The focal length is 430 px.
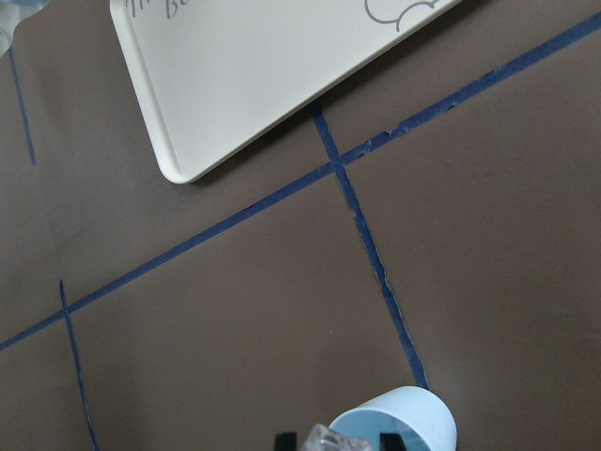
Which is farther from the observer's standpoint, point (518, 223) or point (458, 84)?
point (458, 84)

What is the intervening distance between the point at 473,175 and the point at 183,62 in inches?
12.34

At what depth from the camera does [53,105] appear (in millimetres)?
565

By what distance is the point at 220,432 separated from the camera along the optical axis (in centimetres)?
41.1

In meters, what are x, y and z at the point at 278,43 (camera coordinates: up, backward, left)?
(0.164, -0.394, 0.021)

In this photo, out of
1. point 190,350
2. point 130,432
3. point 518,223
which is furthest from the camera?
point 130,432

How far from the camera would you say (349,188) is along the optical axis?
35.6 cm

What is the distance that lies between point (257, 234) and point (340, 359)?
132 mm

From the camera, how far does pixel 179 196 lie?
1.471ft

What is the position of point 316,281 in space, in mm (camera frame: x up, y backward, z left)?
(-48, -367, -13)

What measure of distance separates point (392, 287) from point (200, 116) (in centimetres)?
25.3

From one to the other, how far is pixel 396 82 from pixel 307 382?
256 mm

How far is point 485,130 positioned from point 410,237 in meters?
0.093

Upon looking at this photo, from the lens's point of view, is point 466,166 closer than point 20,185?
Yes

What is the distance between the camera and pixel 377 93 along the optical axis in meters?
0.347

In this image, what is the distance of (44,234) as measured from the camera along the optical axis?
1.853ft

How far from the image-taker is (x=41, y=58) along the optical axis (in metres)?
0.584

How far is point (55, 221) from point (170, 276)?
8.38 inches

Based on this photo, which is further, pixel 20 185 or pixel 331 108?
pixel 20 185

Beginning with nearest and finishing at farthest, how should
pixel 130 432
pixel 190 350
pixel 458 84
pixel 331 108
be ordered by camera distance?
pixel 458 84, pixel 331 108, pixel 190 350, pixel 130 432

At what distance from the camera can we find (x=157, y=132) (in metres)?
0.457

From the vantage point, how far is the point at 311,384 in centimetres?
36.6

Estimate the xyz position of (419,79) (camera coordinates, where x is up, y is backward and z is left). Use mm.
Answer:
(110, -331, -90)
